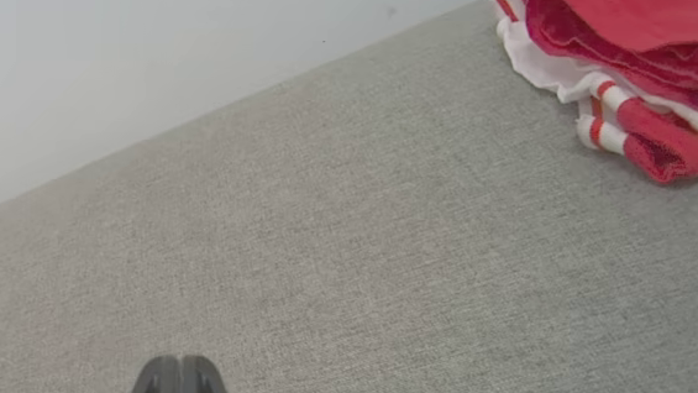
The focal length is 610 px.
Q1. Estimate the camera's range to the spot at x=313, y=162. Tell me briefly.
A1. Estimated at 12.3 in.

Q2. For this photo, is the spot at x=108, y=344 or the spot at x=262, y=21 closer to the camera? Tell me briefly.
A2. The spot at x=108, y=344, I think.

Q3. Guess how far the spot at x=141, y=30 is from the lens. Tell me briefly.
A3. Maybe 22.6 in.

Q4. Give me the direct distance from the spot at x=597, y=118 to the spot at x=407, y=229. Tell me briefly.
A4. Around 3.0 in, point to point.

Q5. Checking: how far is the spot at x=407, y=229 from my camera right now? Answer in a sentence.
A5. That's 10.0 in.

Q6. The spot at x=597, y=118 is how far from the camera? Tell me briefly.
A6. Roughly 10.2 in from the viewpoint.

